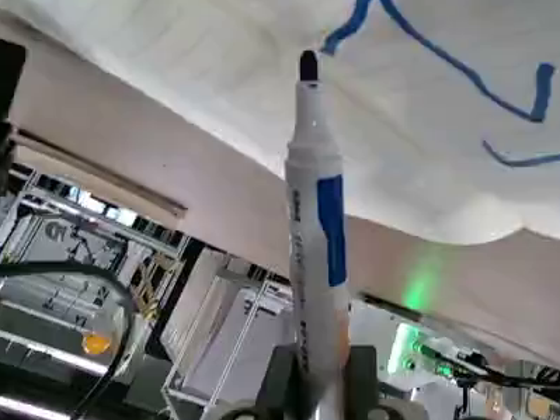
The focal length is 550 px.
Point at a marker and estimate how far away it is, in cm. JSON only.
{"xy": [315, 170], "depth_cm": 12.3}
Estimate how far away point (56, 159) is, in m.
0.661
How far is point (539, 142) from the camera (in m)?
0.135
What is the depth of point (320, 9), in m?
0.118
